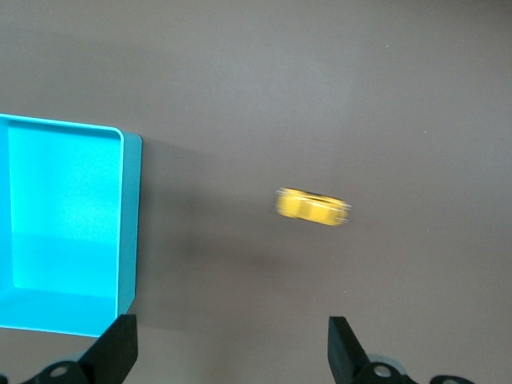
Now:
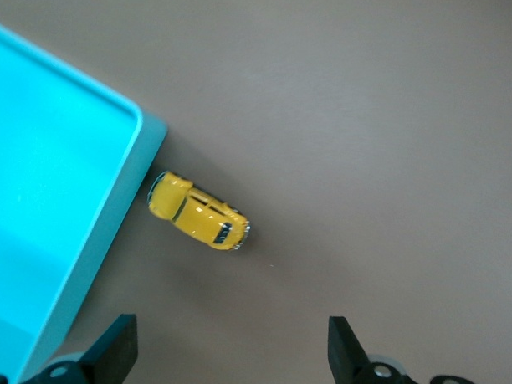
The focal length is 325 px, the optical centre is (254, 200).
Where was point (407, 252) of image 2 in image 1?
[316, 147]
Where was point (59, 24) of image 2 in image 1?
[53, 104]
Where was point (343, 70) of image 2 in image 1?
[225, 56]
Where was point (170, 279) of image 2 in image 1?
[181, 228]
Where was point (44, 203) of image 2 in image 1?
[89, 213]
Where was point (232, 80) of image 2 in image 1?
[164, 91]
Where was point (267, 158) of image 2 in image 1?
[205, 128]
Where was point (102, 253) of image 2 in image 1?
[134, 226]
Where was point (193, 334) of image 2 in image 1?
[211, 257]
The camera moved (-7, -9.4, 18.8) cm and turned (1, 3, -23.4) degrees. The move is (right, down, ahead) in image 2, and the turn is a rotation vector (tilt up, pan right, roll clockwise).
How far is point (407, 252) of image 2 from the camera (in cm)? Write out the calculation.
In image 1: (316, 147)
Lens distortion: small
Corrected for the turn = (316, 147) rotated by (-1, -3, 23.4) degrees = (313, 178)
Parallax in x = 313 - 407 = -94 px
Pixels from centre = 313 - 254 = 59 px
Depth = (focal length * move right - pixels from centre * move ahead) / parallax = (325 * (-7) - 59 * 18.8) / (-94) = (-2275 - 1109.2) / (-94) = -3384.2 / (-94) = 36.0 cm
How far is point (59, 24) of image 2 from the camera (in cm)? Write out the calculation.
In image 1: (53, 104)
Lens distortion: small
Corrected for the turn = (53, 104) rotated by (-1, -3, 23.4) degrees = (86, 30)
Parallax in x = 86 - 59 = 27 px
Pixels from centre = 86 - 254 = -168 px
Depth = (focal length * move right - pixels from centre * move ahead) / parallax = (325 * (-7) - (-168) * 18.8) / 27 = (-2275 - (-3158.4)) / 27 = 883.4 / 27 = 32.7 cm
